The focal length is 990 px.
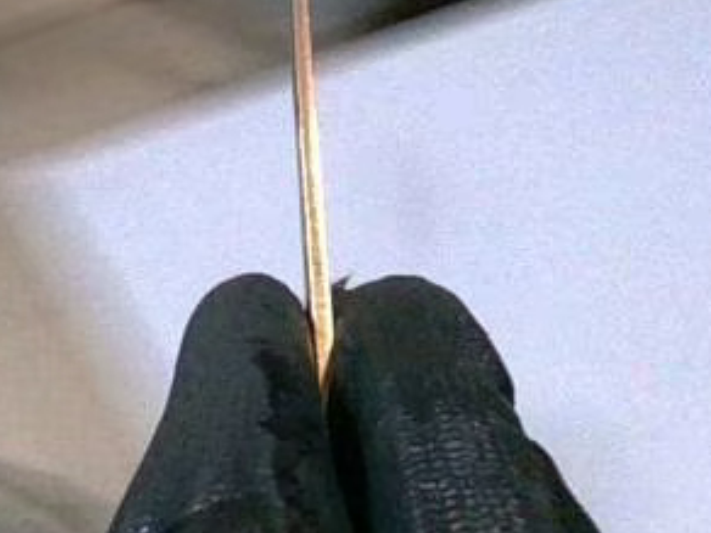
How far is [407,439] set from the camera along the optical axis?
6.9 cm

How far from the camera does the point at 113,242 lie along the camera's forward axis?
0.39 metres

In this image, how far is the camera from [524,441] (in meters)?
0.07

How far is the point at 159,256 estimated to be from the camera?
381mm

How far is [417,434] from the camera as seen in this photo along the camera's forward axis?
6.9 centimetres

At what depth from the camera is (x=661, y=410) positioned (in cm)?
29.7

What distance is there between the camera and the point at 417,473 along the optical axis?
6.7 cm

